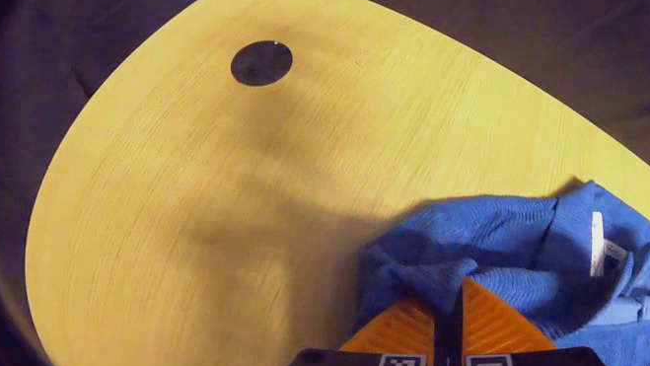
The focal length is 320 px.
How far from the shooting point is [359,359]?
80mm

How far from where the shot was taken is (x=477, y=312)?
101 mm

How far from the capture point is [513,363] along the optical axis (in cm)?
6.2

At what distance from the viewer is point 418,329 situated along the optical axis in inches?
3.93

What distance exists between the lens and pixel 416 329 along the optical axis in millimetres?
101

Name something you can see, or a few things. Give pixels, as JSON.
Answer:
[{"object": "pale wooden table", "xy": [210, 205]}]

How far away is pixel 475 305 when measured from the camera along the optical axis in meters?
0.106

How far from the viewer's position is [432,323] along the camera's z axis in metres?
0.103
